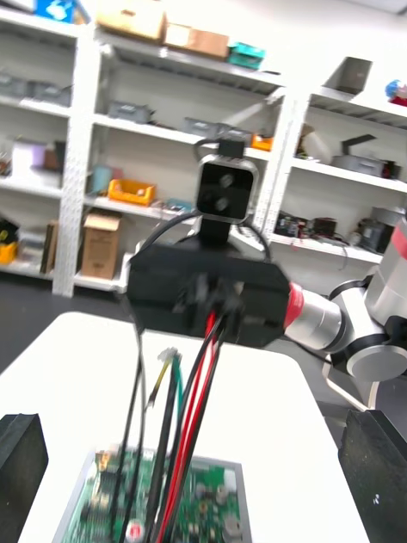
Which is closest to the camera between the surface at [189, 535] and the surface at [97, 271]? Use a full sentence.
In this photo, of the surface at [189, 535] and the surface at [97, 271], the one closer to the camera is the surface at [189, 535].
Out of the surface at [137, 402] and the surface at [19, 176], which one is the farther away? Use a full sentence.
As for the surface at [137, 402] and the surface at [19, 176], the farther away is the surface at [19, 176].
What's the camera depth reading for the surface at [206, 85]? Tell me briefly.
The surface at [206, 85] is at a depth of 9 feet.
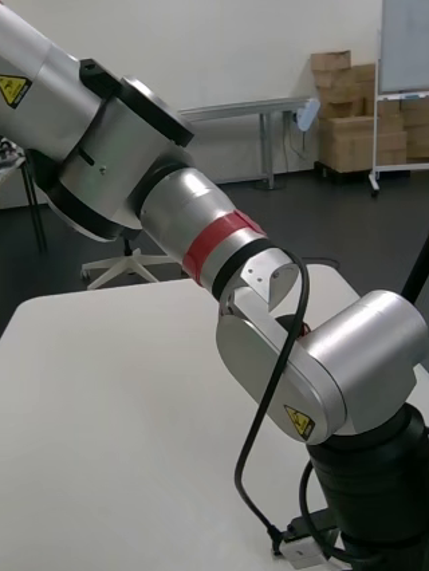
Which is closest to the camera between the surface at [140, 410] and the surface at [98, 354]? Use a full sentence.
In this photo, of the surface at [140, 410] and the surface at [98, 354], the one closer to the camera is the surface at [140, 410].
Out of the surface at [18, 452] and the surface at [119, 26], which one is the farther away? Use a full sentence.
As for the surface at [18, 452] and the surface at [119, 26], the farther away is the surface at [119, 26].
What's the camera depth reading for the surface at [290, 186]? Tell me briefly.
The surface at [290, 186] is at a depth of 15 feet.
